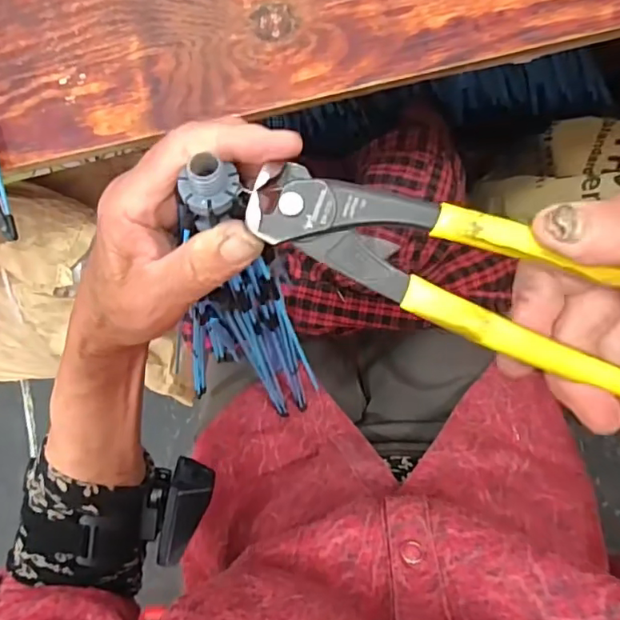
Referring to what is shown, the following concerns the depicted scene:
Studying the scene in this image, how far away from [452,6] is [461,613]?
1.122 ft

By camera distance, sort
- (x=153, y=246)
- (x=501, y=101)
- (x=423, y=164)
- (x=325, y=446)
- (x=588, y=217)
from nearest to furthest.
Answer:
(x=588, y=217) < (x=153, y=246) < (x=325, y=446) < (x=423, y=164) < (x=501, y=101)

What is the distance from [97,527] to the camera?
32.5 centimetres

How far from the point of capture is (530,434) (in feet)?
1.66

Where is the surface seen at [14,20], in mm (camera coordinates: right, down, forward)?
(-216, -212, 364)

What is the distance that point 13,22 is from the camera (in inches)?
14.34

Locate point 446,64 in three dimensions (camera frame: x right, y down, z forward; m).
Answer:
(0.085, -0.157, 0.342)

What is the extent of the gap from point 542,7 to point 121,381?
0.34m

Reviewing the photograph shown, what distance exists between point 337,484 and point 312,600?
0.17 m

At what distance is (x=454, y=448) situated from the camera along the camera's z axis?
45.6cm

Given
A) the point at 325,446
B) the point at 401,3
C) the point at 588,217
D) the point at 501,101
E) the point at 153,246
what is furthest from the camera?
the point at 501,101

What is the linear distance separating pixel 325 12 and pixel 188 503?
333 mm

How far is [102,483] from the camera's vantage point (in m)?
0.32

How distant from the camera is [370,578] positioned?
12.29 inches

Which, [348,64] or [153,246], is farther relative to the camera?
[348,64]

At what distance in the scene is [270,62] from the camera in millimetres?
349

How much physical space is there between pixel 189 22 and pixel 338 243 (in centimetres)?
24.0

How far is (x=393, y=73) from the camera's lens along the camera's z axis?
344 mm

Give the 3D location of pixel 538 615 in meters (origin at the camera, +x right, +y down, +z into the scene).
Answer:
(0.101, 0.136, 0.267)

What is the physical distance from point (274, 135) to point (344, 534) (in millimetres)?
242

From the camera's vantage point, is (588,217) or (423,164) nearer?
(588,217)

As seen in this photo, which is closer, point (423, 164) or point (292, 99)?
point (292, 99)

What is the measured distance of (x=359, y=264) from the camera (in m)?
0.22
